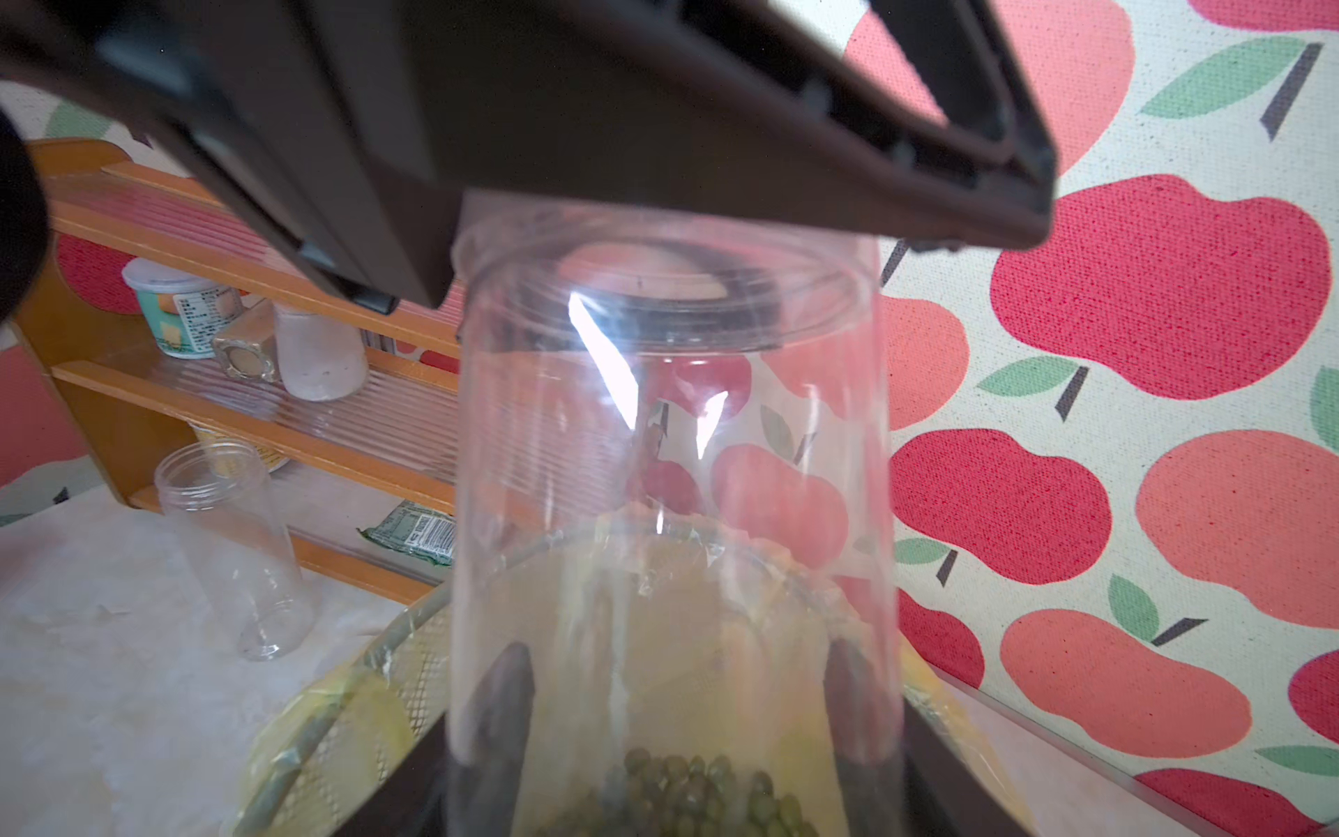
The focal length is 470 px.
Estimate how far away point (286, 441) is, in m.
0.367
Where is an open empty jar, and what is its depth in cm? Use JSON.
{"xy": [231, 542], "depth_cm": 33.9}
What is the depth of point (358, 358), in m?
0.426
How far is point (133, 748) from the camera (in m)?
0.333
